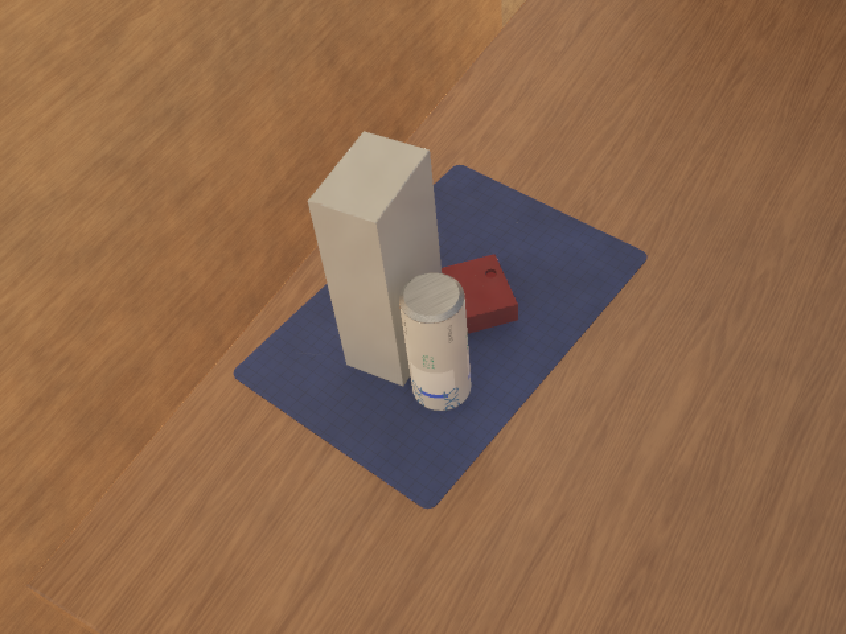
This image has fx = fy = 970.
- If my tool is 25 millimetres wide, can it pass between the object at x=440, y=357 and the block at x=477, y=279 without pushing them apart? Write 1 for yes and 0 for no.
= 1
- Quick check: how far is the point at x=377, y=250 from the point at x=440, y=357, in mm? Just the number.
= 112
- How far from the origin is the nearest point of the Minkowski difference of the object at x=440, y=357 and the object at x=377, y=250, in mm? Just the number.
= 7
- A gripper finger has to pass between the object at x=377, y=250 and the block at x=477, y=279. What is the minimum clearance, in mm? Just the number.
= 6
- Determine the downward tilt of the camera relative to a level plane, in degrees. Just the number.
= 51
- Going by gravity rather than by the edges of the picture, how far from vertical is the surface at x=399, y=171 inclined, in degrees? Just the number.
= 90
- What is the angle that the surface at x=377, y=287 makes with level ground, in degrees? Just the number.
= 90
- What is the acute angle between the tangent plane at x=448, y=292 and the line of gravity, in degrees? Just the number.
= 90
